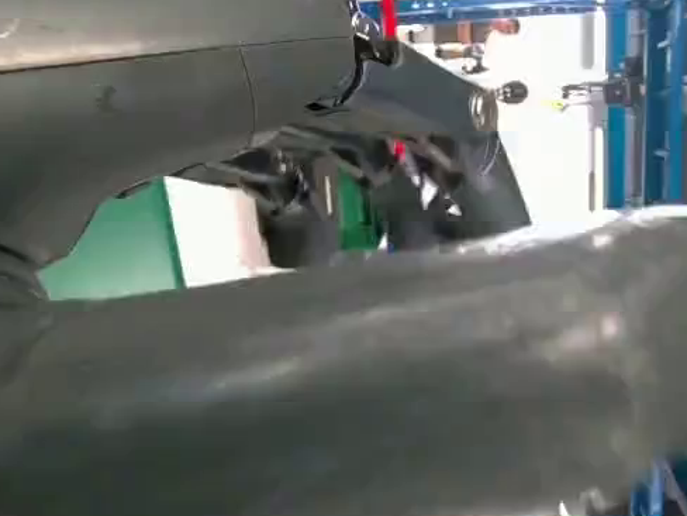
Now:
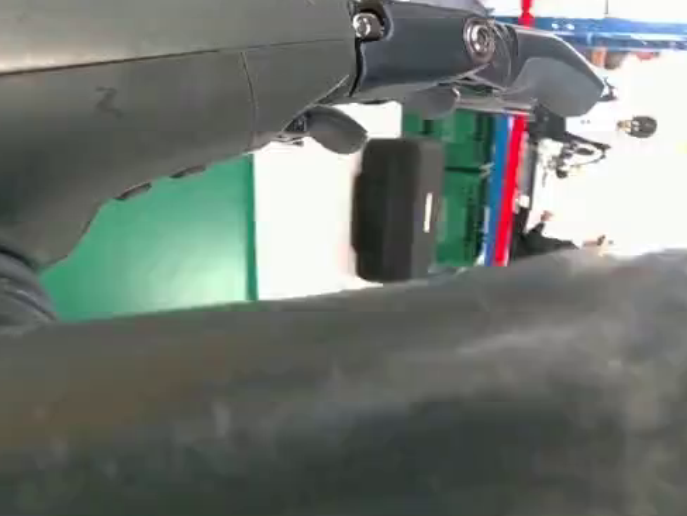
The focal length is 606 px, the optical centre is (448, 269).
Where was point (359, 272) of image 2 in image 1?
[272, 261]
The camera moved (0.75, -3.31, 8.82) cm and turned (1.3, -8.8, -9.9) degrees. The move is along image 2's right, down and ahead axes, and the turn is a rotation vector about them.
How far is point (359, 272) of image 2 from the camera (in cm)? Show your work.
Match in image 1: (272, 261)
Lens distortion: small
With the camera's turn undone = (272, 261) rotated by (-1.3, 8.8, 9.9) degrees = (372, 253)
Disparity in y = 253 - 272 = -19 px
Pixels from centre = 253 - 269 = -16 px
Depth = (focal length × move down - pixels from centre × move ahead) / disparity = (606 × (-3.31) - (-16) × 8.82) / (-19) = (-2005.86 - (-141.12)) / (-19) = -1864.74 / (-19) = 98.1 cm
